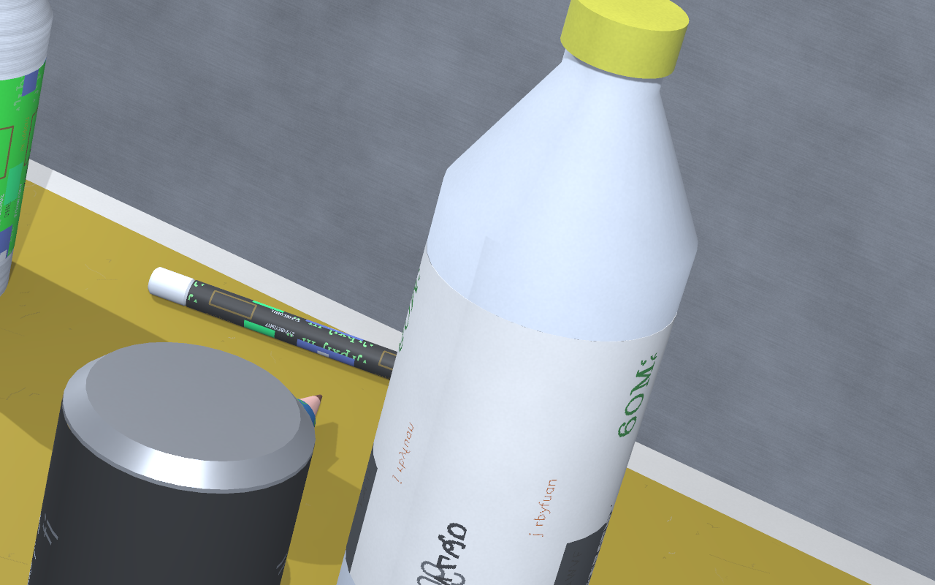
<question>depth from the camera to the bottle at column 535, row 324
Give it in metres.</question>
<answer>About 0.58 m from the camera.</answer>
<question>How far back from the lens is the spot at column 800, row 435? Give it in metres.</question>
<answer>It's about 1.13 m away.</answer>
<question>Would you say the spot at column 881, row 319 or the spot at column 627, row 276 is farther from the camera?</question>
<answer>Probably the spot at column 881, row 319.</answer>
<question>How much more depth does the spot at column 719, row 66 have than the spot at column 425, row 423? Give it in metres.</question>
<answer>It's 0.48 m deeper.</answer>
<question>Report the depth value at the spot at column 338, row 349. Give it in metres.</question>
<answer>Approximately 0.77 m.</answer>
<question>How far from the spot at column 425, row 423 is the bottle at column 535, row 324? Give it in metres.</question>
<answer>They're about 0.05 m apart.</answer>
